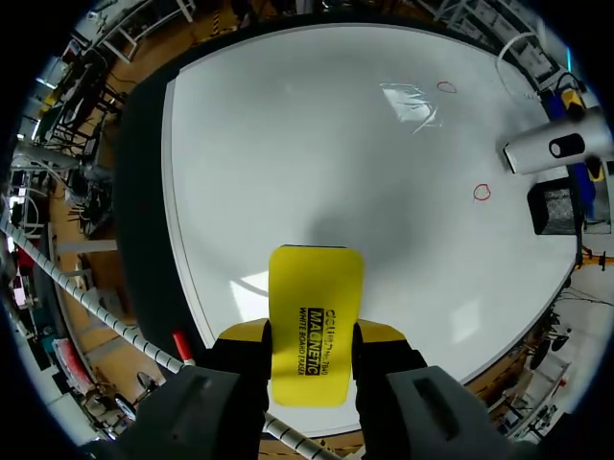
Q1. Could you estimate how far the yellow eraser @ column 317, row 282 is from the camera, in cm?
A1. Looks like 9.4 cm.

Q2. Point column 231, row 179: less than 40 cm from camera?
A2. yes

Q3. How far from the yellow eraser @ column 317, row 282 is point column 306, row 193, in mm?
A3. Approximately 107 mm.

